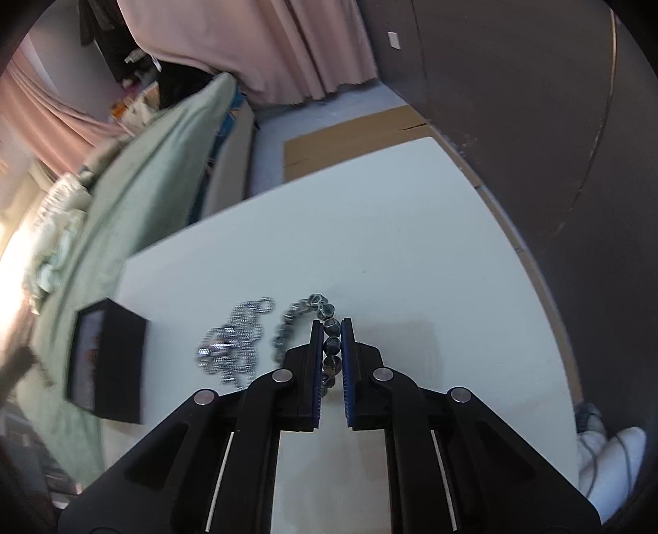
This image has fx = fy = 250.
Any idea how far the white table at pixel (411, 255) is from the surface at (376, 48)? 148.0cm
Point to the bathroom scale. I don't see a bathroom scale.
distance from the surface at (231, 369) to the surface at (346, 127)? 119.4cm
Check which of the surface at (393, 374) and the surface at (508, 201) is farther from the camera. the surface at (508, 201)
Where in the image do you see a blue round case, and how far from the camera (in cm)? I can't find the blue round case in this picture.
